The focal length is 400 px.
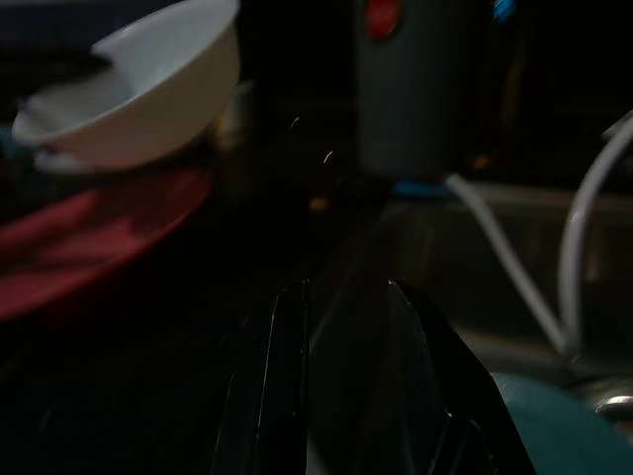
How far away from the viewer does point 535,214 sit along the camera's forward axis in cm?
43.0

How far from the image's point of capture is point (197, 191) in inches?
11.83

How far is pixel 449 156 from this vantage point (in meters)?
0.45

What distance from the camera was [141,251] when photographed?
0.785 ft

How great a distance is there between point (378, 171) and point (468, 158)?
0.11 meters

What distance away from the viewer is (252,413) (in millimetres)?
63

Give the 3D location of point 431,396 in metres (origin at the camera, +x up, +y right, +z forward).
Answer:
(-0.030, 0.020, 0.070)

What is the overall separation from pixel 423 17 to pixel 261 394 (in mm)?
390

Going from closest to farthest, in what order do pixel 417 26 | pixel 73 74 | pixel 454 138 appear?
1. pixel 73 74
2. pixel 417 26
3. pixel 454 138

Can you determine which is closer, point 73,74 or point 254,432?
point 254,432

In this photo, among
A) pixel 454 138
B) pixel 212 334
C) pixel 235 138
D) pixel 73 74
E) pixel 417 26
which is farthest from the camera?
pixel 235 138

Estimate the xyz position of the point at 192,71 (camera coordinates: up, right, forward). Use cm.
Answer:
(9.2, -7.3, 23.4)

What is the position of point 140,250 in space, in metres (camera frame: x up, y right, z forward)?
(-0.013, -0.106, 0.239)

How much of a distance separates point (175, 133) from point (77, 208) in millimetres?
171

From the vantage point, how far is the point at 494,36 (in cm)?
41.3

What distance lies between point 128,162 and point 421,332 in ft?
0.78

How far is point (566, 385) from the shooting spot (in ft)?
1.38

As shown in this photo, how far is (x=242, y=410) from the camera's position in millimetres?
64

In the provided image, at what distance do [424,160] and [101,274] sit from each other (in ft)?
1.09

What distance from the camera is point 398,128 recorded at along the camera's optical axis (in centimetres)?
42.6

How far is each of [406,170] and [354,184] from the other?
0.200ft

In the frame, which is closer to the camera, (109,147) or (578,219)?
(109,147)

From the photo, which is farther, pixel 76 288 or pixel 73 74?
pixel 73 74
